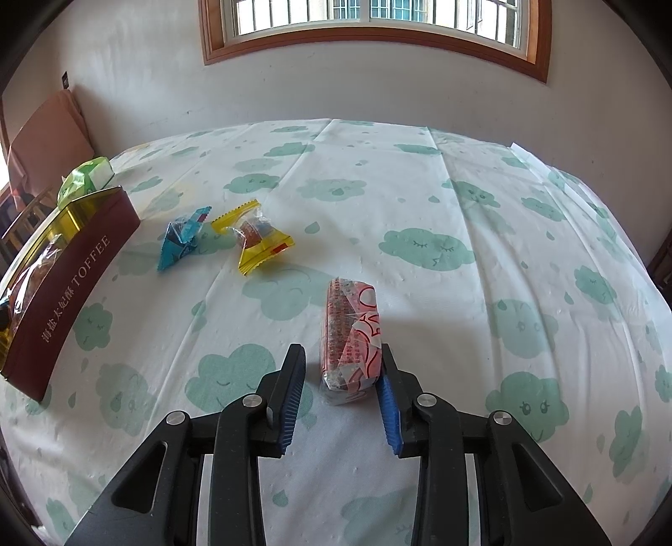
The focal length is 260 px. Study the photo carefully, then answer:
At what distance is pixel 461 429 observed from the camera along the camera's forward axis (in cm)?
6.1

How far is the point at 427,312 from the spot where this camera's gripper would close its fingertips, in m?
0.058

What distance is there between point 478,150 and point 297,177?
0.982ft

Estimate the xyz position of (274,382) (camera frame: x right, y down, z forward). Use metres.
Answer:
(-0.023, 0.036, 0.088)

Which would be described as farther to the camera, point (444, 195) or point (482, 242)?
point (444, 195)

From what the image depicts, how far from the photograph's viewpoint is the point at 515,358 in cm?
12.1

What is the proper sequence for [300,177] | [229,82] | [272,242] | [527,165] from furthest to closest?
1. [229,82]
2. [527,165]
3. [300,177]
4. [272,242]

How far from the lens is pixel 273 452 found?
65 mm

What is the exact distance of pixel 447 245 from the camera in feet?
0.600

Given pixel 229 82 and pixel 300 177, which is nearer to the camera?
pixel 300 177

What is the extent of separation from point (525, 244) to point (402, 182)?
0.137 m

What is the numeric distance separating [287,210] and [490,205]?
0.663 ft

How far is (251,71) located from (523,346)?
1.327 m

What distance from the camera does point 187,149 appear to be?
0.381 metres

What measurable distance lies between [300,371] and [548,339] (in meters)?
0.157

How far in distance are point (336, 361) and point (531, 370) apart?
11.8cm

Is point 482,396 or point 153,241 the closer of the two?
point 482,396

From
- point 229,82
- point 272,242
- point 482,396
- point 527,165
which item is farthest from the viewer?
point 229,82

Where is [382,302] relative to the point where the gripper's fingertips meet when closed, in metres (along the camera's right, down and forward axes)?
(0.026, -0.026, 0.022)

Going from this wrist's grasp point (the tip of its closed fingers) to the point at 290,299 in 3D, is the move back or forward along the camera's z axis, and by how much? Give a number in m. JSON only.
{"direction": "forward", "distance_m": 0.025}

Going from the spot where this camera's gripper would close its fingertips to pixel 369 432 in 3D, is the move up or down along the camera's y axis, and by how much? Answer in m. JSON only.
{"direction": "down", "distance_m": 0.031}

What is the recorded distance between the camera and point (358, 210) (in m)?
0.213

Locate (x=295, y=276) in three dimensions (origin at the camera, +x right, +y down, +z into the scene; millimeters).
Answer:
(-27, -5, 166)

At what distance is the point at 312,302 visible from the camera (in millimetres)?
153

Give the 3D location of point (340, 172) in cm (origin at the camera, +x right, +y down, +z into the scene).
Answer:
(0.4, -12.1, 26.1)

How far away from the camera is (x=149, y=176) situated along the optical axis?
0.322 m

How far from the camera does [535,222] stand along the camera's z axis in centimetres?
20.9
